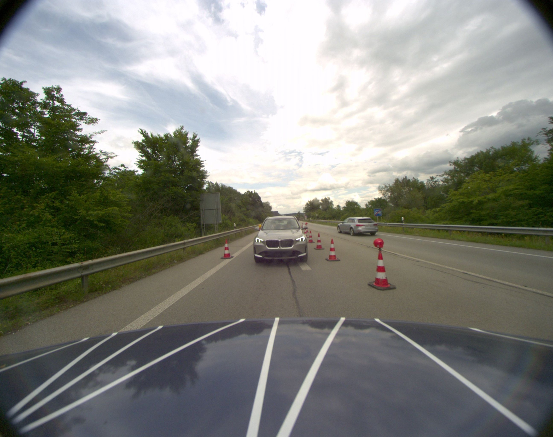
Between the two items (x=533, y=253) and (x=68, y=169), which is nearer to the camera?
(x=68, y=169)

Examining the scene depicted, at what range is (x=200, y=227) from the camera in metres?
16.8

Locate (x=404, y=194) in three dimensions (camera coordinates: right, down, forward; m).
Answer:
(28.87, -5.93, 44.29)

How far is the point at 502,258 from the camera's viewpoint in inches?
264

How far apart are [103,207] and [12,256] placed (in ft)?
10.3

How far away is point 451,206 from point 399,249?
11058 mm

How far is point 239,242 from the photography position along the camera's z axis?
13861mm

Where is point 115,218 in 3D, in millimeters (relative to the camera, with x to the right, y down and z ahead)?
(-5993, -73, 7176)

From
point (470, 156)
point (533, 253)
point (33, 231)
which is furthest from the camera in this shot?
point (470, 156)

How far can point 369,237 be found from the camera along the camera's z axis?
572 inches

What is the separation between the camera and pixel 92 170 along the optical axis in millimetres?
7073

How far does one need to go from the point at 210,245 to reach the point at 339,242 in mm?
7934

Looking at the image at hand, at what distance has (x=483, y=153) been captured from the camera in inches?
2145

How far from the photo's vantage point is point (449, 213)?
55.2ft

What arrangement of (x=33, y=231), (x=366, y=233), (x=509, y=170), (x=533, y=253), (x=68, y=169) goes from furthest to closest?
(x=509, y=170) → (x=366, y=233) → (x=533, y=253) → (x=68, y=169) → (x=33, y=231)

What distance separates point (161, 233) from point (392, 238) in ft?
48.5

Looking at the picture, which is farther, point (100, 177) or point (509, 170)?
point (509, 170)

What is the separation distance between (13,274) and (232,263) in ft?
17.5

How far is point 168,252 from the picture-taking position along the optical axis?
23.2 feet

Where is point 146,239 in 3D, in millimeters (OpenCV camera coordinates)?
(-6450, 910, 9588)

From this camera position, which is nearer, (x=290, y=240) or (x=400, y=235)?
(x=290, y=240)

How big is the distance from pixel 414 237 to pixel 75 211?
56.6 ft

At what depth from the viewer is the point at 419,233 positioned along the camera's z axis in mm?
15929
